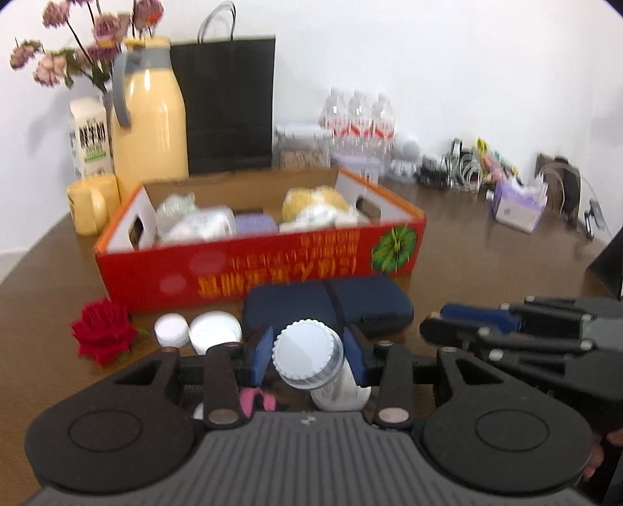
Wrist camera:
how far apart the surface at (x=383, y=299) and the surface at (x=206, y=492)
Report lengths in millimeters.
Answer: approx. 216 millimeters
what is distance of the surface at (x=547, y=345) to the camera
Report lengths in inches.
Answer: approx. 4.0 inches
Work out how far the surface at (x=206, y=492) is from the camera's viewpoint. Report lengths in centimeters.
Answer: approx. 3.6 centimeters
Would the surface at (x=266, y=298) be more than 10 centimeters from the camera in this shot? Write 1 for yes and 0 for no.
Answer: 1
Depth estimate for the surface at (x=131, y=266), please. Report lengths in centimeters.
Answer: approx. 20.8 centimeters
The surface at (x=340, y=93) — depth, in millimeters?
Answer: approx. 622 millimeters
